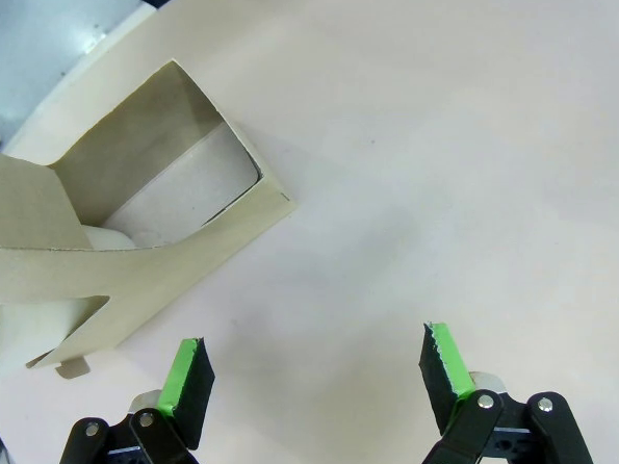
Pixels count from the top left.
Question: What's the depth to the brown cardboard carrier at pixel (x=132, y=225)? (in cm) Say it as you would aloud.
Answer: twenty-six centimetres

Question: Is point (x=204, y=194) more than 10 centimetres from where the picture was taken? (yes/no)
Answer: yes

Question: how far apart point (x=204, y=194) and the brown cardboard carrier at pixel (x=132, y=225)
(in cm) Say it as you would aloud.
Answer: six centimetres

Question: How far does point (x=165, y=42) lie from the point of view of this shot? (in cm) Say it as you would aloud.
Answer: twenty-eight centimetres

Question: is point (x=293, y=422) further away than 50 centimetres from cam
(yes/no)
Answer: no

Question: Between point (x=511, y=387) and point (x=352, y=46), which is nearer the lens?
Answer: point (x=511, y=387)

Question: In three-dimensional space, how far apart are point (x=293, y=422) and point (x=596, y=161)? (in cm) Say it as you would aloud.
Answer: twenty-nine centimetres

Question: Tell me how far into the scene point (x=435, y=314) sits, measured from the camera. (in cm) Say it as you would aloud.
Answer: twenty-three centimetres

